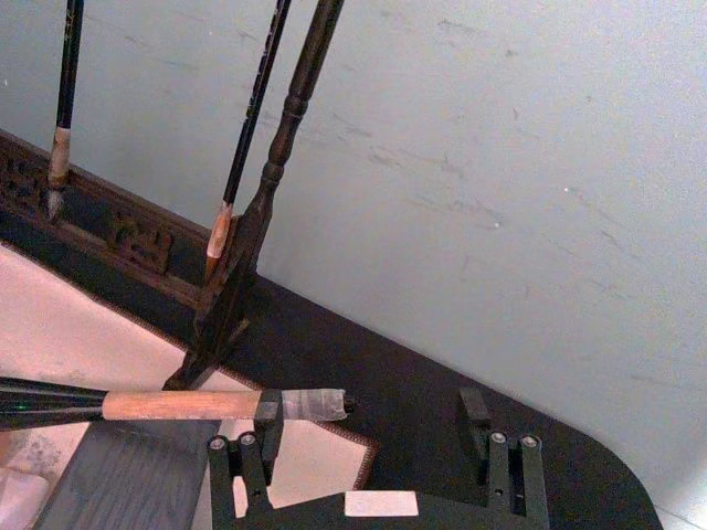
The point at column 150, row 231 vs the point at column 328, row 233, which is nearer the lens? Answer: It's the point at column 150, row 231.
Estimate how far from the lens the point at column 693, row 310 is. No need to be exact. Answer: It's about 375 mm away.
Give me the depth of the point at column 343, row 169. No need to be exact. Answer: About 417 mm.
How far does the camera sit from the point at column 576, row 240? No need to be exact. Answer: I'd estimate 382 mm.
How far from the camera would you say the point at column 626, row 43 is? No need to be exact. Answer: About 322 mm.
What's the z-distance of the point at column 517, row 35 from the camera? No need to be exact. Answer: About 339 mm.
